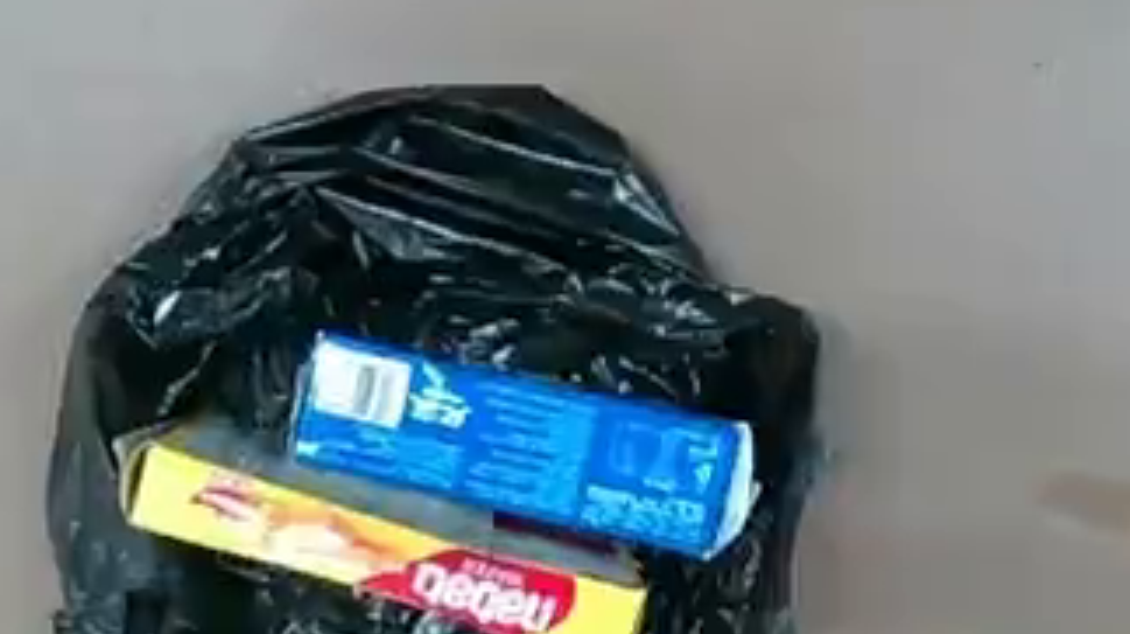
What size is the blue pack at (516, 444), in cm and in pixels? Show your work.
Physical size ≈ 18.5 cm
Edge pixels: (298, 394), (748, 497)
Size in the image = √((748 − 298)² + (497 − 394)²) = 462 px
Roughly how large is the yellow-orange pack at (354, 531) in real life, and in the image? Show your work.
Physical size ≈ 20.9 cm
Edge pixels: (121, 458), (639, 621)
Size in the image = √((639 − 121)² + (621 − 458)²) = 543 px
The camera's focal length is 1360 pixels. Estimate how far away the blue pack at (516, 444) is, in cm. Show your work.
Depth = focal length × physical size / size in the image = 1360 × 18.5 / 462 = 54.5 cm
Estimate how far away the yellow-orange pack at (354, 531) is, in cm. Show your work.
Depth = focal length × physical size / size in the image = 1360 × 20.9 / 543 = 52.3 cm
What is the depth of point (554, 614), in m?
0.521
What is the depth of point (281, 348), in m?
0.566
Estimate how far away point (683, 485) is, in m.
0.550
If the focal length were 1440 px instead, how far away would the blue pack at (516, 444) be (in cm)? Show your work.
Depth = focal length × physical size / size in the image = 1440 × 18.5 / 462 = 57.7 cm
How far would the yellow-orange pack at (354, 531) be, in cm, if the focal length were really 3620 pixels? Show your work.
Depth = focal length × physical size / size in the image = 3620 × 20.9 / 543 = 139.3 cm
